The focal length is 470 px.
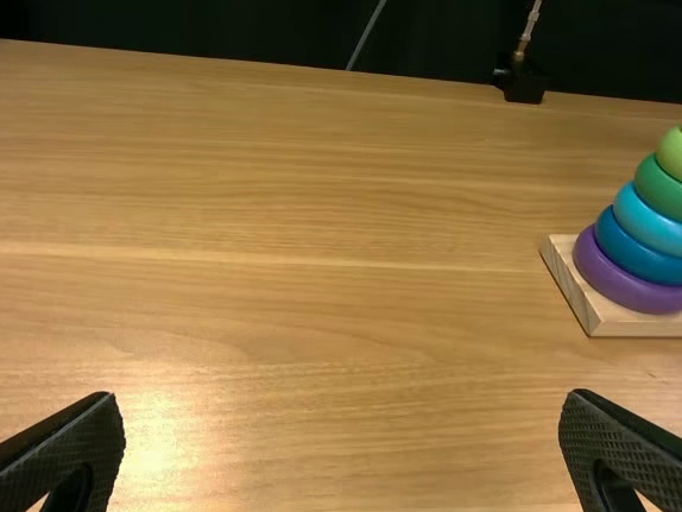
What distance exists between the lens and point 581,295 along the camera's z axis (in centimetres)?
30.0

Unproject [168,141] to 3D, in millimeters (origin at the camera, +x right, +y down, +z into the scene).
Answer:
(-151, -100, 405)

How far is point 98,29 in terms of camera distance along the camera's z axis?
1.770 ft

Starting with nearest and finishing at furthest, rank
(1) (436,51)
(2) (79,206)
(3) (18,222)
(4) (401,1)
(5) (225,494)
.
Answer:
(5) (225,494)
(3) (18,222)
(2) (79,206)
(4) (401,1)
(1) (436,51)

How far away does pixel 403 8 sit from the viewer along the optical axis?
0.616 meters

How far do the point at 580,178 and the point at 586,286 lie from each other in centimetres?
18.8

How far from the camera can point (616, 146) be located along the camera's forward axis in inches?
20.05

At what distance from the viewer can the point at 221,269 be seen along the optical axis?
0.298 meters

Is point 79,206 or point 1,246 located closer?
point 1,246

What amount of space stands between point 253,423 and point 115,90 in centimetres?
39.5

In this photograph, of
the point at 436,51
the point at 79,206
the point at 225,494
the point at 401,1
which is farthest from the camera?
the point at 436,51

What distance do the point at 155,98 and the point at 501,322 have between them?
0.391 metres

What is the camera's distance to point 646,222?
0.262 meters

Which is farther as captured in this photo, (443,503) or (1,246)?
(1,246)

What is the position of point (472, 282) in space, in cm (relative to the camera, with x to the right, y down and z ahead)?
(8.9, 1.8, 31.7)

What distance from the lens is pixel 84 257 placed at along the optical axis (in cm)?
29.1

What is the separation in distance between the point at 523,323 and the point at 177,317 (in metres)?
0.210

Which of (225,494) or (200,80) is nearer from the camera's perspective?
(225,494)

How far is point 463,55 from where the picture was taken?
0.660 m

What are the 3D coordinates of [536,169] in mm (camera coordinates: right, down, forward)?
(188, -83, 447)

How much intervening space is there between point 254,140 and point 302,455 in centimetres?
29.6

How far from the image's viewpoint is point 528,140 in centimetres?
49.3

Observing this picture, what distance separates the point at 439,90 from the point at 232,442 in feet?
1.594
